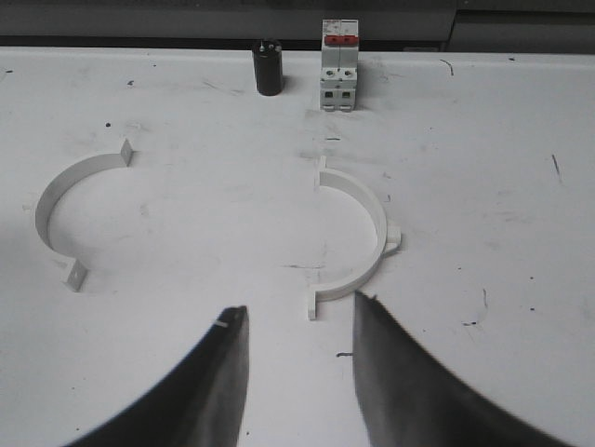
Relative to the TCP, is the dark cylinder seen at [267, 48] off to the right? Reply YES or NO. NO
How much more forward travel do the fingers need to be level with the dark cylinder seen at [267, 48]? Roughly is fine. around 15 in
